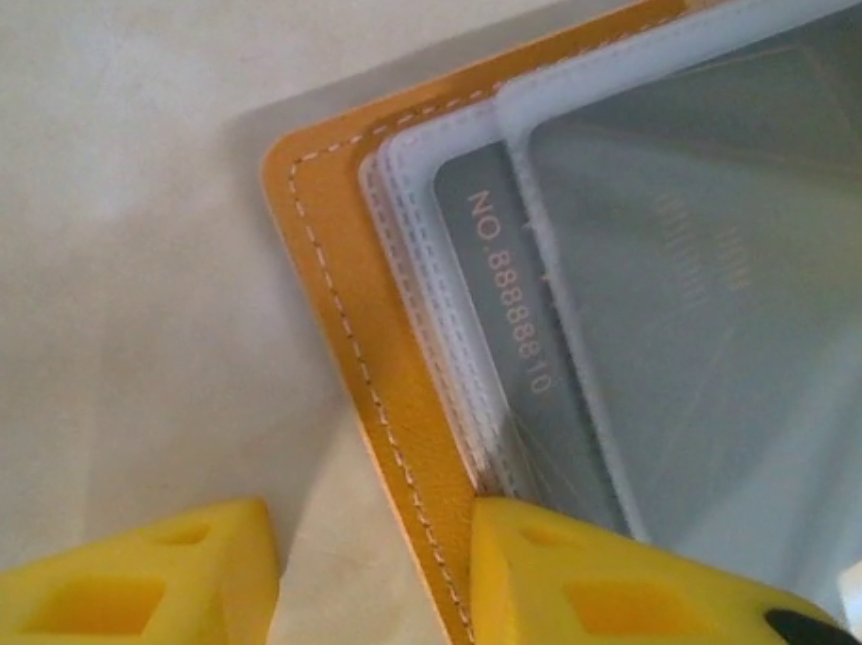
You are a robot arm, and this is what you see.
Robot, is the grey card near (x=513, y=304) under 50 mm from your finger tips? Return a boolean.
true
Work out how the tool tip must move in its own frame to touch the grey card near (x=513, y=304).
right 18 mm, up 27 mm, forward 11 mm
